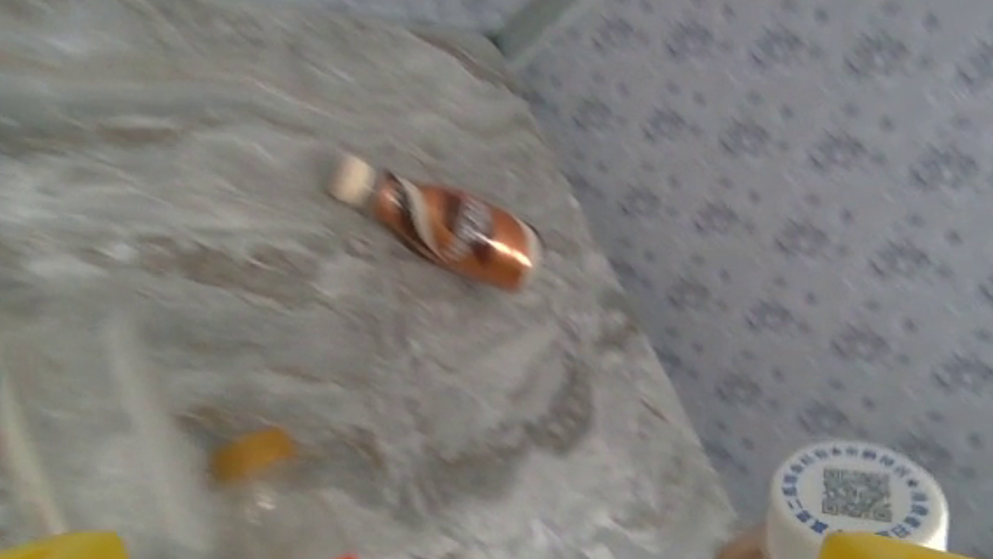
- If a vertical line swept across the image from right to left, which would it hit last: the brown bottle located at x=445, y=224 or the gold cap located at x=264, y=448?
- the gold cap
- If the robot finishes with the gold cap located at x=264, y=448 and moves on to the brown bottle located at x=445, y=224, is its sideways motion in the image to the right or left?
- right
